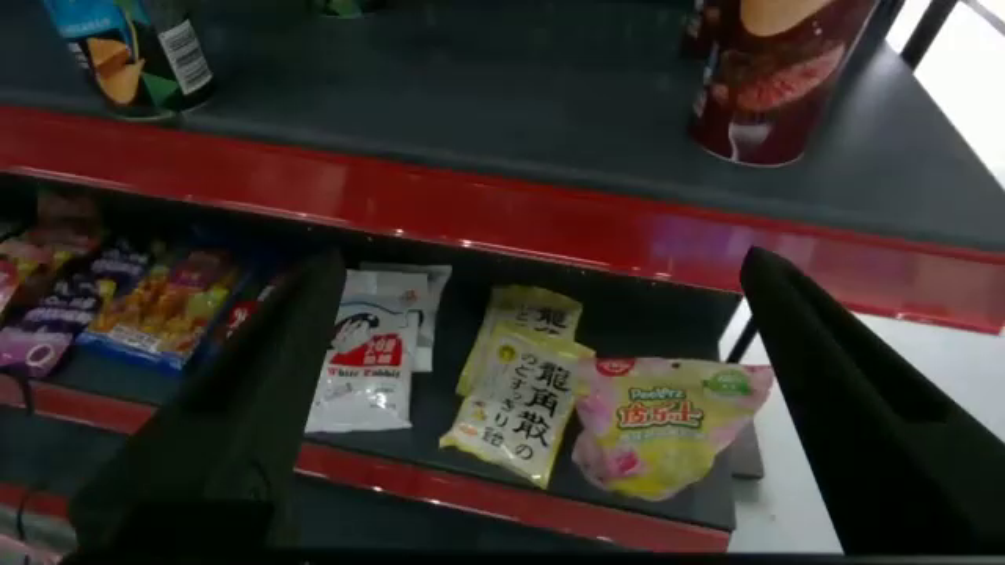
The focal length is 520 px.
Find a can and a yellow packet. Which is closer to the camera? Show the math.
Can: pixel (787, 41), depth ≈ 23.8 cm
Yellow packet: pixel (514, 413), depth ≈ 62.3 cm
Comparison: 23.8 < 62.3
Answer: can
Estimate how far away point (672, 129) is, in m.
0.31
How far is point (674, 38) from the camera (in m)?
0.41
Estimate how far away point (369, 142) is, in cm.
28.6
